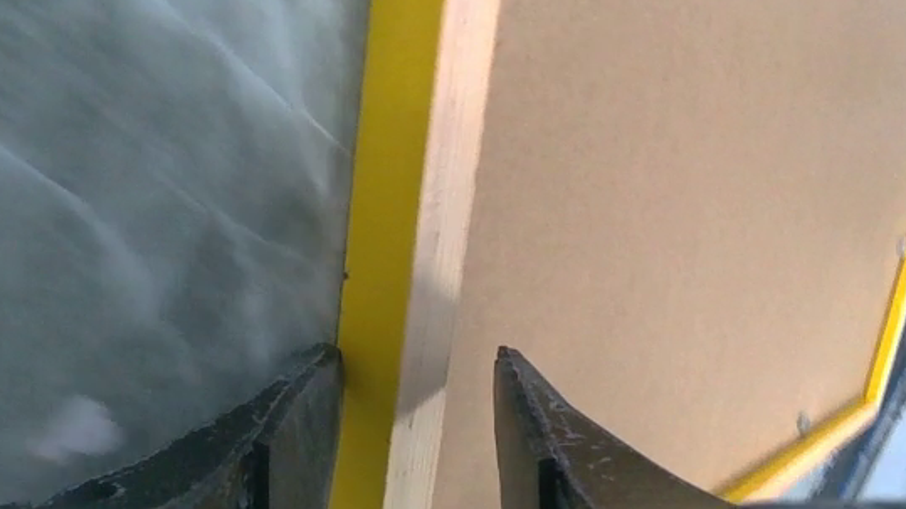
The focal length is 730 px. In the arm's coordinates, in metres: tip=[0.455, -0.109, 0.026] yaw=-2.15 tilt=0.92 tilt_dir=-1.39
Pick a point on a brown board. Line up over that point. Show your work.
Brown board: at (732, 32)
Where the gripper would land: (415, 356)
Error right in the picture ≈ 0.137 m
Error up in the picture ≈ 0.066 m
Picture right, in the arm's axes = (cos(yaw), sin(yaw)) = (cos(-2.15), sin(-2.15)) = (-0.547, -0.837)
Picture up, in the arm's axes = (-sin(yaw), cos(yaw)) = (0.837, -0.547)
Move = error right · picture right + error up · picture up = 0.137 · (-0.547, -0.837) + 0.066 · (0.837, -0.547) = (-0.020, -0.151) m
New position = tip + move = (0.455, -0.109) + (-0.020, -0.151) = (0.435, -0.260) m
Length of the move = √((-0.020)² + (-0.151)²) = 0.152 m
Lined up to begin with (within 0.02 m)? 0.152 ≥ 0.02, so no
